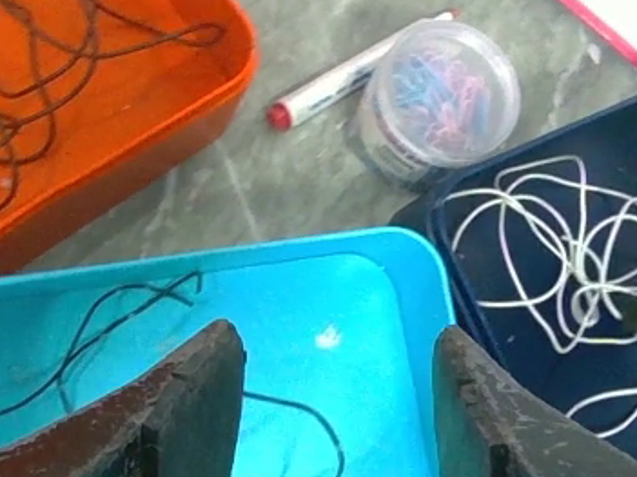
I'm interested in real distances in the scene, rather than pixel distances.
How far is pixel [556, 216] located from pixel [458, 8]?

0.113 meters

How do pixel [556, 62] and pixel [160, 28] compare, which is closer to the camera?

pixel [160, 28]

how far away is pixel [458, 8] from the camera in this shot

0.382 meters

